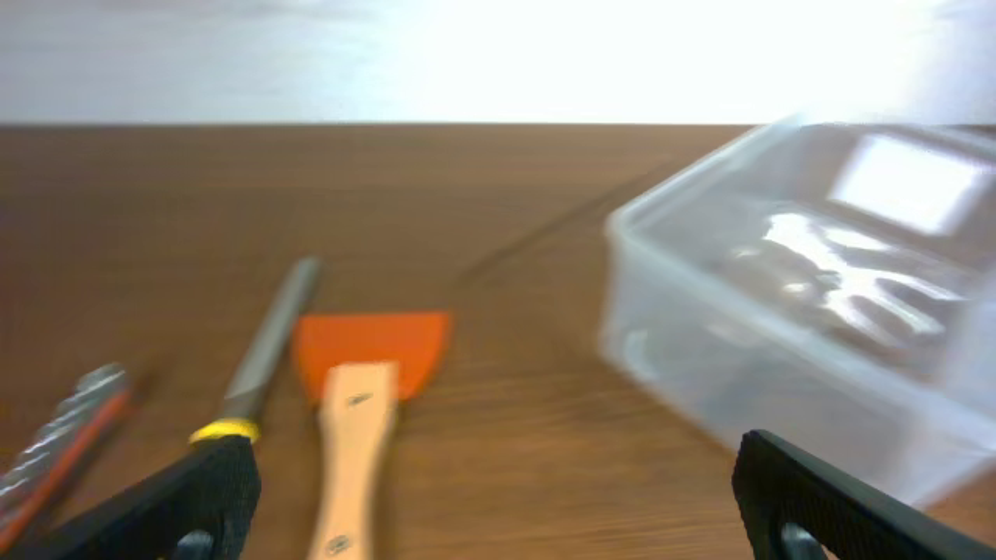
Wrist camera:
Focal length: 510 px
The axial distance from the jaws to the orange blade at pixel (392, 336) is 20.0 centimeters.
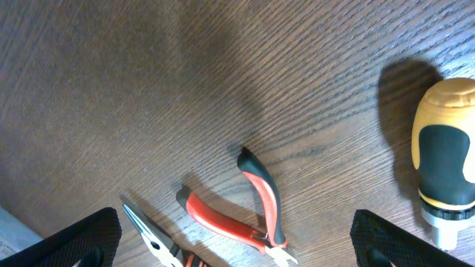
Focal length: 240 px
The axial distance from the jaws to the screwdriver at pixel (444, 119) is 2.6 centimeters.
